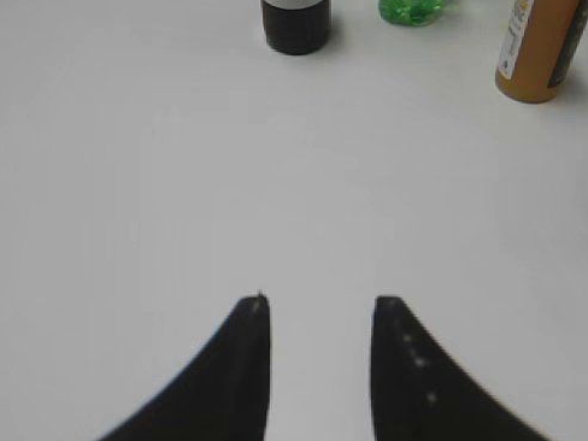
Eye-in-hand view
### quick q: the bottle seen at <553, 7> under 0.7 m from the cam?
yes

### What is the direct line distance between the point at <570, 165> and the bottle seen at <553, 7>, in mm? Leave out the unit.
114

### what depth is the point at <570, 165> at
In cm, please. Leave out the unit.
43.2

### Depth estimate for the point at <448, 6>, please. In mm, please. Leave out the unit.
560

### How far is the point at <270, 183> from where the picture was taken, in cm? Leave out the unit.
44.7

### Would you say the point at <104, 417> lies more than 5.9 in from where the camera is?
yes

